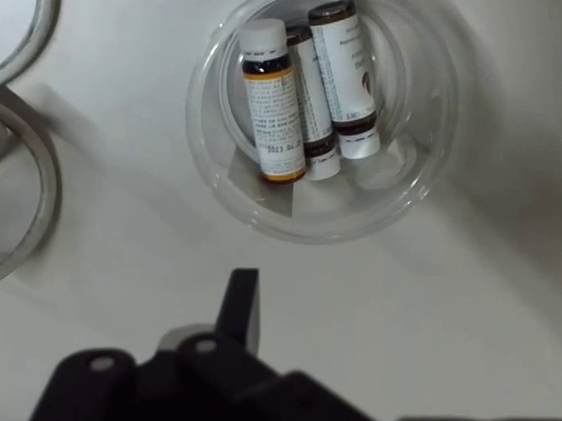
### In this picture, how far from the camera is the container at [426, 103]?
32.4 cm

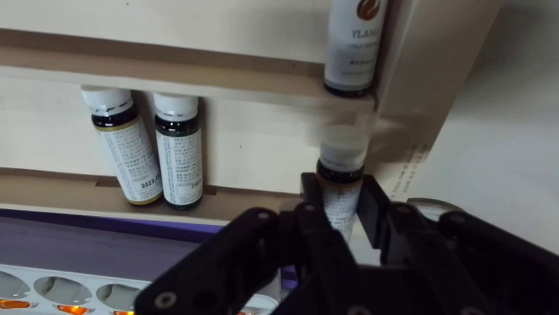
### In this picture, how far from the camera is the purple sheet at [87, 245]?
23.4 cm

